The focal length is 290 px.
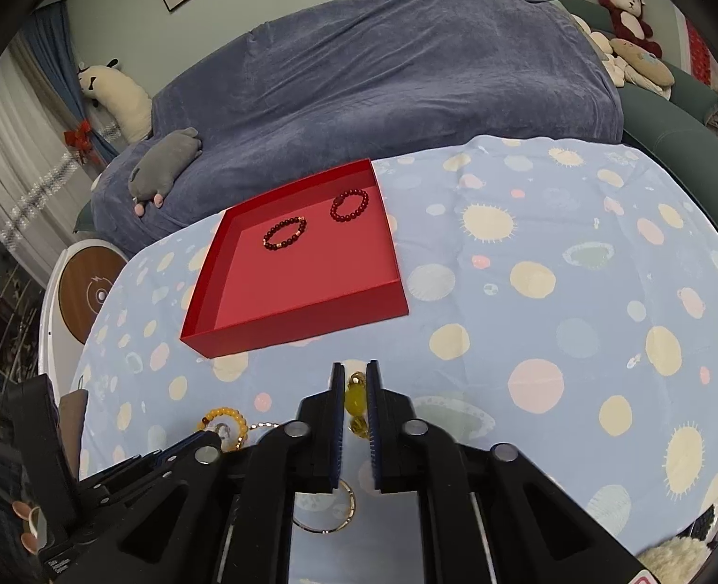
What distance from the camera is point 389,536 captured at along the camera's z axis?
15.2 cm

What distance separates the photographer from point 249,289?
0.353 meters

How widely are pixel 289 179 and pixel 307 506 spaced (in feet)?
2.916

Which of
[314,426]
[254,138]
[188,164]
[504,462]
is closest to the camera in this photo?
[504,462]

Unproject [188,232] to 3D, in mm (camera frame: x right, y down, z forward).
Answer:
(-371, -132, 550)

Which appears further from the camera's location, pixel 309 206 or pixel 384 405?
pixel 309 206

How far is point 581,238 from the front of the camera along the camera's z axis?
251 mm

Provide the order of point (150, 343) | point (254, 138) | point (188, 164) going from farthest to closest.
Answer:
point (188, 164) → point (254, 138) → point (150, 343)

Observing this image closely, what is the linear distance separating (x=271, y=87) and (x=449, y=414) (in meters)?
1.345

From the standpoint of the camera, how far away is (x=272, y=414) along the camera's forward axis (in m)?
0.241

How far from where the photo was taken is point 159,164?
0.932 meters

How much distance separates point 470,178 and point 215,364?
39.9 cm

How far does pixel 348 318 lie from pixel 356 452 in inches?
4.58

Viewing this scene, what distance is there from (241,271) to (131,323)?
278 millimetres

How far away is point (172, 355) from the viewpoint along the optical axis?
0.330m

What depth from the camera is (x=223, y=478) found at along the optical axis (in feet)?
0.192

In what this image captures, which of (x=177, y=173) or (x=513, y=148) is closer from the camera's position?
(x=513, y=148)

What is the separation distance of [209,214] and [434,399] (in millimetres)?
1021

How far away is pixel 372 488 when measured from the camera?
0.590 ft

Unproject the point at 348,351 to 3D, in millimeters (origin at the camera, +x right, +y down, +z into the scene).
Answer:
(-10, 54, 259)

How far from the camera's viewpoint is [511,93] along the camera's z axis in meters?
0.667

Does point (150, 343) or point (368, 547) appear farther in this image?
point (150, 343)

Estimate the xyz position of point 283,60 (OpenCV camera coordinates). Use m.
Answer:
(-0.320, -1.007, 0.934)
